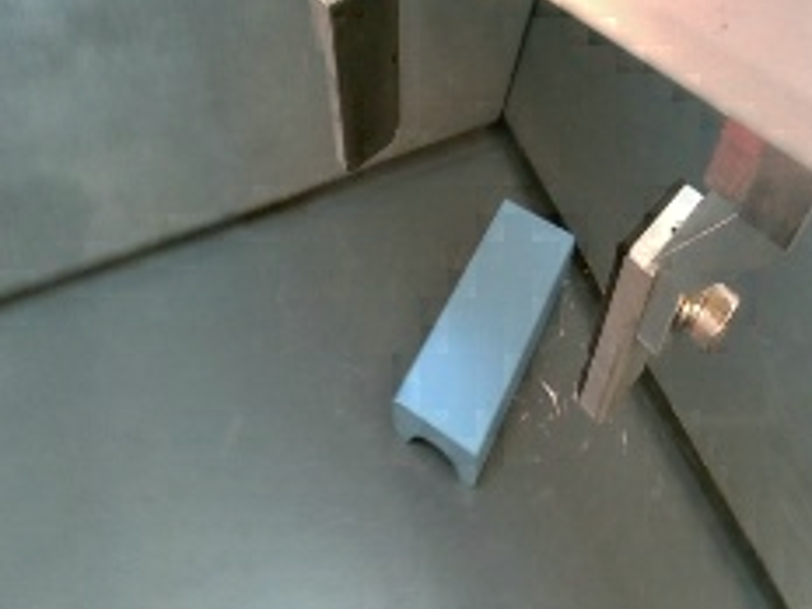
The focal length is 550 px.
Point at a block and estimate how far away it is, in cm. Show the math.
Location: (463, 383)
Edges: (442, 319), (526, 361)
Size in the image = √((526 − 442)² + (361 − 319)²) = 94 px
Real size ≈ 3.8 cm
Distance = focal length × real size ÷ size in the image = 550 × 3.8 ÷ 94 = 22.2 cm
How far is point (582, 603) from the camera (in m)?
0.21
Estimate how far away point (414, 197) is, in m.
0.30
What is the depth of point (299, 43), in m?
0.28
